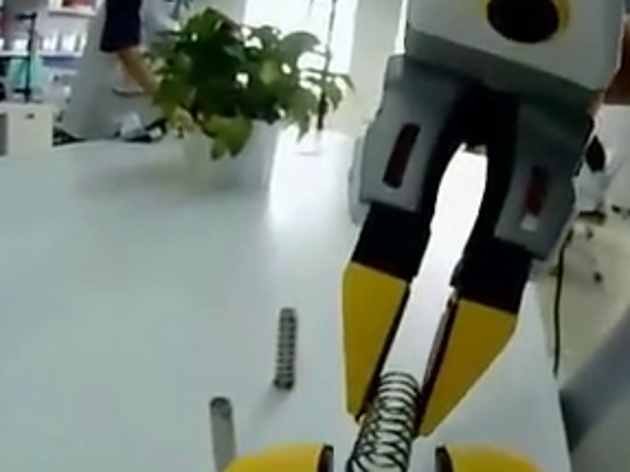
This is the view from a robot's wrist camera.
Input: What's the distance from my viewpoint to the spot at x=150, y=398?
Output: I'd say 28 cm.
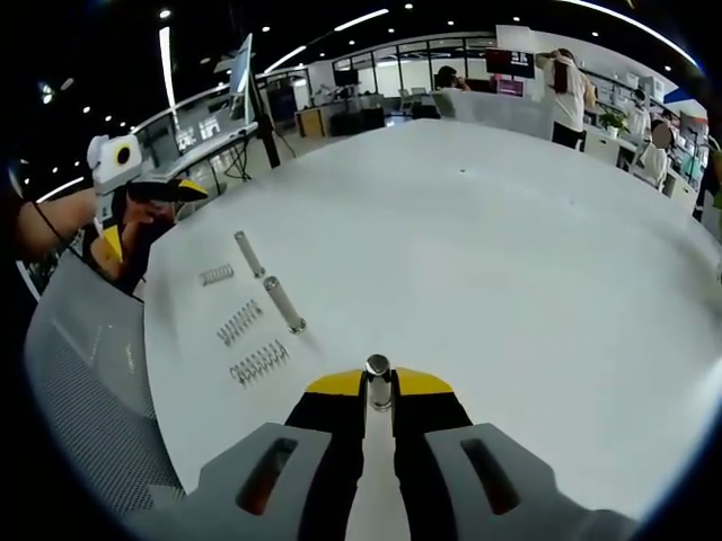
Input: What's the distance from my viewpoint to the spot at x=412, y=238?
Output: I'd say 27 cm.
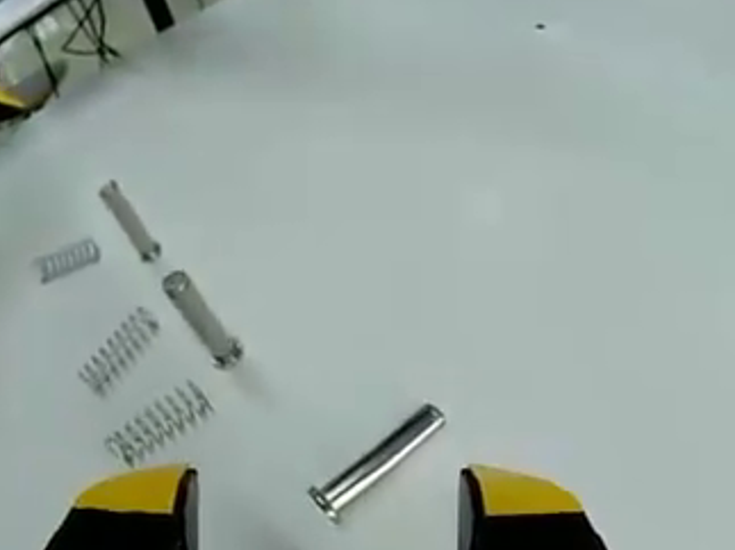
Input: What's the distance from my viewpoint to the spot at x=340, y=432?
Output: I'd say 19 cm.
